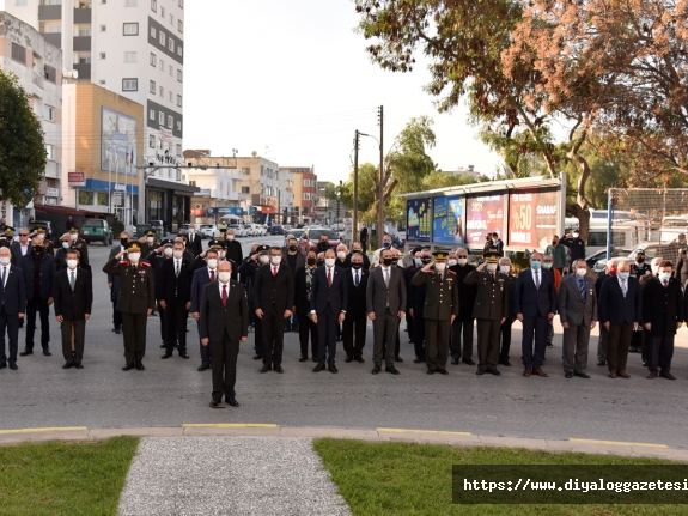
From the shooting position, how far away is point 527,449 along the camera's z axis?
25.4 feet

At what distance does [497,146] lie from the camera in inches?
1238

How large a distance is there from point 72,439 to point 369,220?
166ft

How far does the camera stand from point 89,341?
46.0 ft

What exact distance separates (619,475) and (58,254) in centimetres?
1221

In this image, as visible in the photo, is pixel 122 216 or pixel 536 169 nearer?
pixel 536 169

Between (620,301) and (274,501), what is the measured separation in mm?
7760

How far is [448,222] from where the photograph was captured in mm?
29419

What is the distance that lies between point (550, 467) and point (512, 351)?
731 centimetres

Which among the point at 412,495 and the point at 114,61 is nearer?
the point at 412,495

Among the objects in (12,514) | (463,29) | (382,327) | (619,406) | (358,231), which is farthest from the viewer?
(358,231)

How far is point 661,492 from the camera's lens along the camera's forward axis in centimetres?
659

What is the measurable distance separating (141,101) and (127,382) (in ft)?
237

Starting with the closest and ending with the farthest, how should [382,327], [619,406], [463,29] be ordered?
[619,406]
[382,327]
[463,29]

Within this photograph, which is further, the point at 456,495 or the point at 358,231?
the point at 358,231

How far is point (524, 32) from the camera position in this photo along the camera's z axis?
2474 cm

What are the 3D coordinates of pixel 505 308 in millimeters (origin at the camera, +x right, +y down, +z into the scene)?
(2599, 809, 12356)

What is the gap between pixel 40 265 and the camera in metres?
13.2

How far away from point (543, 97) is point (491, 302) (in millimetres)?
15866

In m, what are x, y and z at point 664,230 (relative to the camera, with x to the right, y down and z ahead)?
(8.44, -0.72, 20.32)

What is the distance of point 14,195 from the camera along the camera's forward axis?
37.5 metres

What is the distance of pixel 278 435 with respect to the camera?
807 centimetres

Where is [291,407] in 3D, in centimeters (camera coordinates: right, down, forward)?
(-66, 189, 961)
